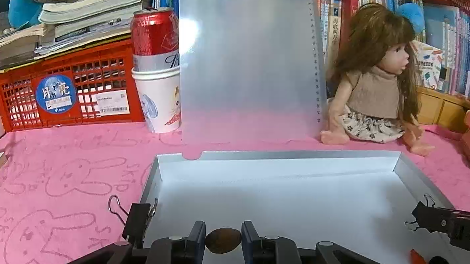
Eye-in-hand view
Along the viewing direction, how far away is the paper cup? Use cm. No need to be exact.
33 centimeters
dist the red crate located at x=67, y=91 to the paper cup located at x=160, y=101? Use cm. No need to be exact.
21 centimeters
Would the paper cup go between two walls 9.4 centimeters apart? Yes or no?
Yes
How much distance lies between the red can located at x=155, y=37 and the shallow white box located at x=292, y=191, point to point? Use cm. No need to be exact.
25 centimeters
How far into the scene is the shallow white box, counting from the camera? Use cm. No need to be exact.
24 centimeters
